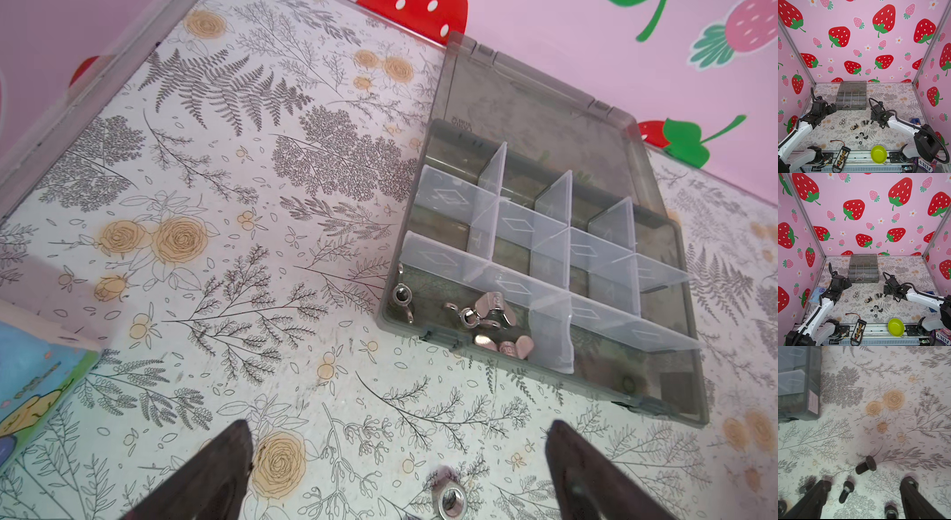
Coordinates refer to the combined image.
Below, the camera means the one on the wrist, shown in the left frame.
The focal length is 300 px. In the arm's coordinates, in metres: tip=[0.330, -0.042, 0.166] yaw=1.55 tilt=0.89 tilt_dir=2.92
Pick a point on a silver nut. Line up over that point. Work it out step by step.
Silver nut: pixel (450, 498)
Where the gripper would land: (349, 416)
Error right in the image ≈ 0.079 m
Error up in the image ≈ -0.055 m
Image right, in the arm's axes = (cos(yaw), sin(yaw)) = (cos(1.55), sin(1.55)) = (0.021, 1.000)
Image up, in the arm's axes = (-sin(yaw), cos(yaw)) = (-1.000, 0.021)
Move = error right * image right + error up * image up = 0.079 * (0.021, 1.000) + (-0.055) * (-1.000, 0.021) = (0.057, 0.078) m
Target = tip + move = (0.330, -0.042) + (0.057, 0.078) = (0.387, 0.036) m
Distance to move = sqrt(0.057^2 + 0.078^2) = 0.097 m
Lined up before moving (within 0.02 m)? 0.097 >= 0.02, so no
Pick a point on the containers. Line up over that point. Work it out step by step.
Containers: pixel (507, 285)
Where the gripper would land: (349, 416)
Error right in the image ≈ 0.130 m
Error up in the image ≈ 0.098 m
Image right, in the arm's axes = (cos(yaw), sin(yaw)) = (cos(1.55), sin(1.55)) = (0.021, 1.000)
Image up, in the arm's axes = (-sin(yaw), cos(yaw)) = (-1.000, 0.021)
Move = error right * image right + error up * image up = 0.130 * (0.021, 1.000) + 0.098 * (-1.000, 0.021) = (-0.095, 0.132) m
Target = tip + move = (0.330, -0.042) + (-0.095, 0.132) = (0.235, 0.090) m
Distance to move = sqrt((-0.095)^2 + 0.132^2) = 0.163 m
Lined up before moving (within 0.02 m)? 0.163 >= 0.02, so no
